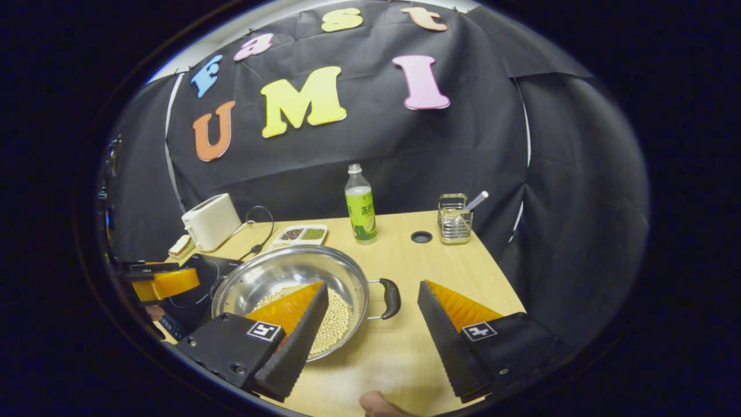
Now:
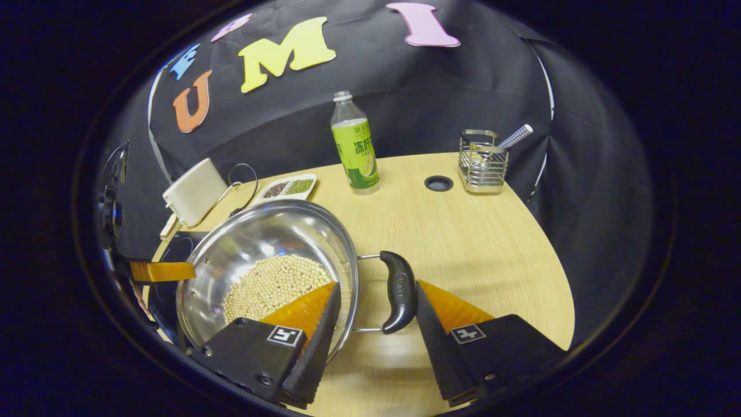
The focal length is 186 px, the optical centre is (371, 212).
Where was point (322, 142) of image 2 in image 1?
[331, 196]
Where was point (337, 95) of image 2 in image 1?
[351, 168]
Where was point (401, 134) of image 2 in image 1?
[396, 193]
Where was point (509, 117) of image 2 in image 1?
[487, 173]
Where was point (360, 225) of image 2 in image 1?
[362, 267]
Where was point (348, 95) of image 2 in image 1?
[359, 168]
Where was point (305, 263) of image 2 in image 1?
hidden
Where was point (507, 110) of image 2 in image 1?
[486, 166]
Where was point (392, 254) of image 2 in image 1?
[386, 280]
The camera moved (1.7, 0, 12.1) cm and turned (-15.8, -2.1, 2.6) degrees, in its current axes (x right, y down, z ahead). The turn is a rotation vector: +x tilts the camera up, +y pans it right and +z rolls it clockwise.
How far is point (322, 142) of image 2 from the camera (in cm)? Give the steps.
In image 1: (331, 196)
Lens distortion: too large to triangulate
Estimated depth ≈ 56.1 cm
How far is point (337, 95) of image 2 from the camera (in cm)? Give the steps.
In image 1: (351, 168)
Lens distortion: too large to triangulate
Estimated depth ≈ 24.1 cm
